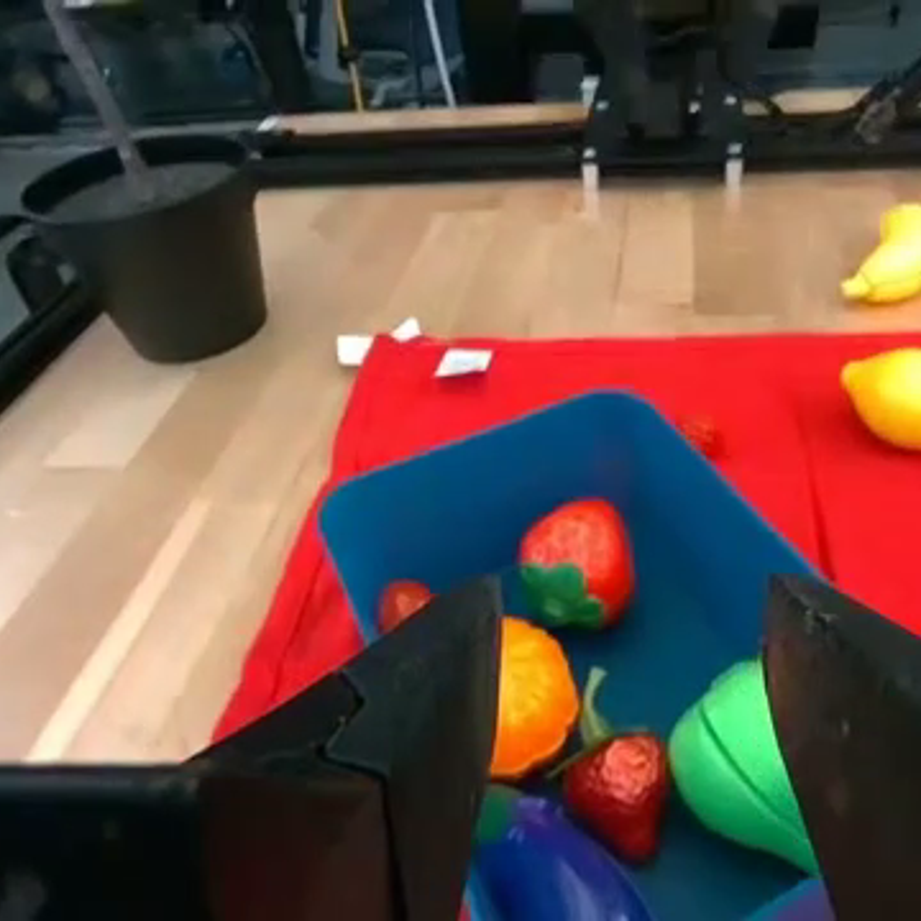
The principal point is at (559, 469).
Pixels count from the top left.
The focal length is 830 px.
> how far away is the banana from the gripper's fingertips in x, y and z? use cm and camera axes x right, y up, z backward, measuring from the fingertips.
(17.6, 12.5, -35.2)
